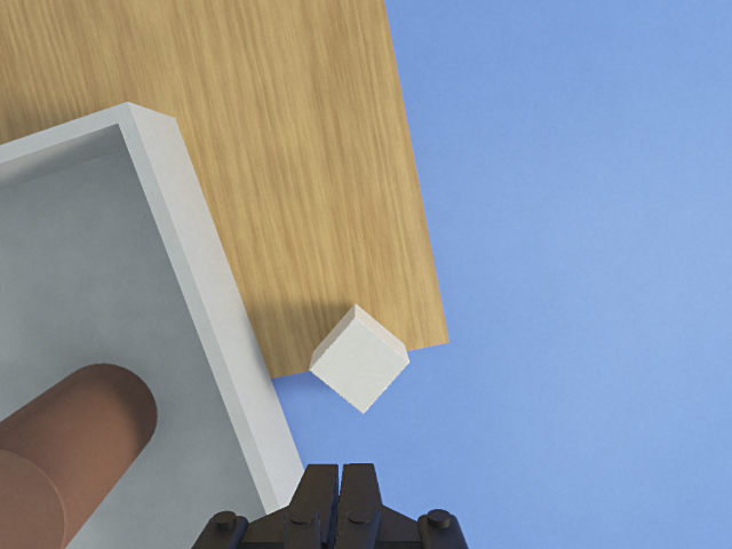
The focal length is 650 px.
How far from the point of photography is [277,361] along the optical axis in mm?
274

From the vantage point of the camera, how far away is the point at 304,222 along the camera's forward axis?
0.265 metres

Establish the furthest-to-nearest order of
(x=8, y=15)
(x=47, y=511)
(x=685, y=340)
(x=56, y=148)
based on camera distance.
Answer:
1. (x=685, y=340)
2. (x=8, y=15)
3. (x=56, y=148)
4. (x=47, y=511)

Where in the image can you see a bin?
[137, 320]

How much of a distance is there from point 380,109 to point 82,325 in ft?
0.494

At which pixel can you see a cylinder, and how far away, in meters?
(70, 453), 0.200 meters

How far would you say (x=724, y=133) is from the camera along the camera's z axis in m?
0.266

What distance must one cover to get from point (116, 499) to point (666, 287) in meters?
0.252

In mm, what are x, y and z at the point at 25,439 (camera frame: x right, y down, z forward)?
(-101, 49, 192)

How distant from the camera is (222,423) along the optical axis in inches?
10.78

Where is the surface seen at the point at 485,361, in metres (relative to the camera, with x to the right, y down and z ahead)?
(0.051, 0.038, 0.278)

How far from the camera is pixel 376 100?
25.9cm

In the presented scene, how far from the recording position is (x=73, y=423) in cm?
21.2

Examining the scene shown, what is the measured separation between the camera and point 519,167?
266mm

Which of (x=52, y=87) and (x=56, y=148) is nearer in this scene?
(x=56, y=148)

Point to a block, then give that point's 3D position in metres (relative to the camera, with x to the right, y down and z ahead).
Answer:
(359, 358), at (-0.002, 0.032, 0.246)

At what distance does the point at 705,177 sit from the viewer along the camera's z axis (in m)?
0.268

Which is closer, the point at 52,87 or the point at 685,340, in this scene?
the point at 52,87

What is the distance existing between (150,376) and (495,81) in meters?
0.187

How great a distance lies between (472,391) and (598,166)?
10.8 centimetres
